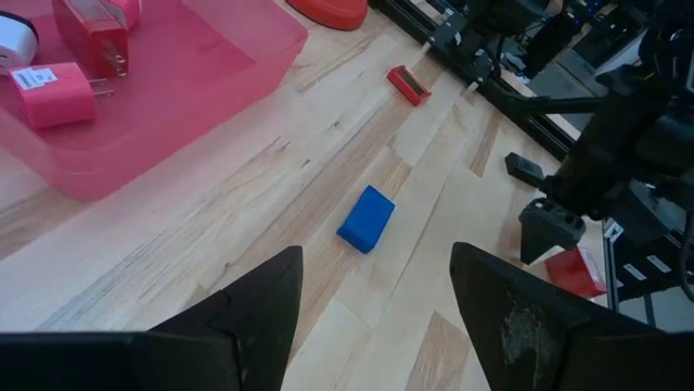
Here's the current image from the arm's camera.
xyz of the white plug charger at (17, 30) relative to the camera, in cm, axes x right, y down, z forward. [-23.9, -12.1, 25.1]
